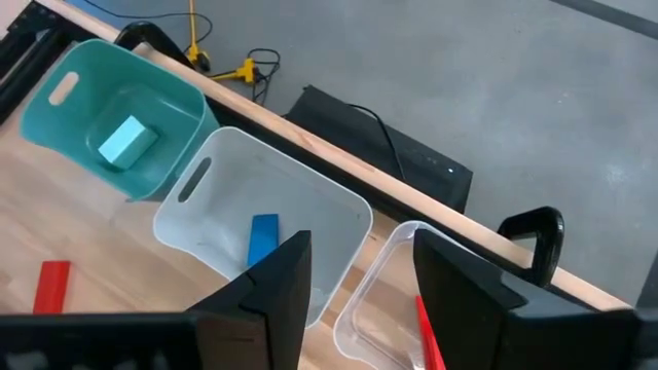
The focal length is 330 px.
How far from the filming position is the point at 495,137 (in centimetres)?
130.2

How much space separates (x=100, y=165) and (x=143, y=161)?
0.162 feet

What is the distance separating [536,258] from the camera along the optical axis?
13.66 inches

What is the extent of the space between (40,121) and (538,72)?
5.169ft

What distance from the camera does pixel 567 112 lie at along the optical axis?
4.289ft

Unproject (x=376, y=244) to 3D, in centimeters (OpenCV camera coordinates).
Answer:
(4.7, 6.8, 39.0)

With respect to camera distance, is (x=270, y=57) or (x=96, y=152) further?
(x=270, y=57)

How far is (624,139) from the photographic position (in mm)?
1264

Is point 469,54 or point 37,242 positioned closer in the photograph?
point 37,242

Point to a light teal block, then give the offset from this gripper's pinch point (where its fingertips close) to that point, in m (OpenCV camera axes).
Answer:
(125, 141), offset (-0.272, -0.074, 0.302)

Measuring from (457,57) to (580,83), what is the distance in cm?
49.9

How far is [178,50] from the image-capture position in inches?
19.87

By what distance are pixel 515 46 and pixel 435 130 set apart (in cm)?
51.7

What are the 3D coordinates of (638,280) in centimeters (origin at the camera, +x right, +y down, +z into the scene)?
(103.7, 32.2, 113.2)

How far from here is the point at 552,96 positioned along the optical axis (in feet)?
4.359

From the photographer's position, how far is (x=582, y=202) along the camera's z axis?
1.214 m

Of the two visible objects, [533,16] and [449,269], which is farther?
[533,16]

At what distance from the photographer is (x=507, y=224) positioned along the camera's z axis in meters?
0.416
